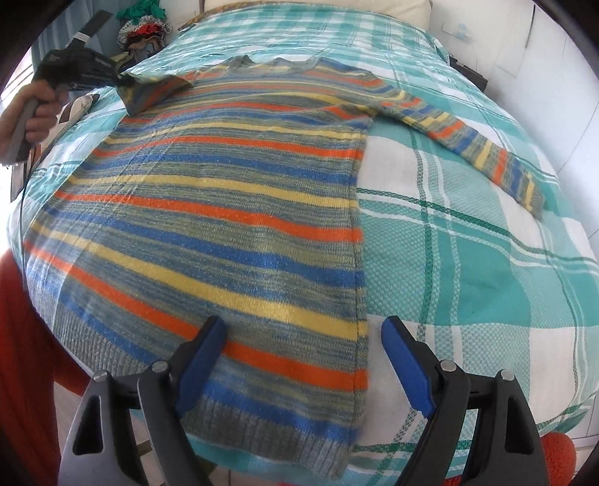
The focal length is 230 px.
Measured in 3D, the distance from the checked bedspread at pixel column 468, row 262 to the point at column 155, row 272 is 8.1 inches.
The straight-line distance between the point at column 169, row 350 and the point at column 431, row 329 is 5.6 inches.
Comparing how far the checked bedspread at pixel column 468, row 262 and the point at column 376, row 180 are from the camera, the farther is the point at column 376, row 180.
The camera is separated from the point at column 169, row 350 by 3.8 inches.
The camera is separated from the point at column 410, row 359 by 3.0 inches.
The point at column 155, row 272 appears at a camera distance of 4.7 inches.
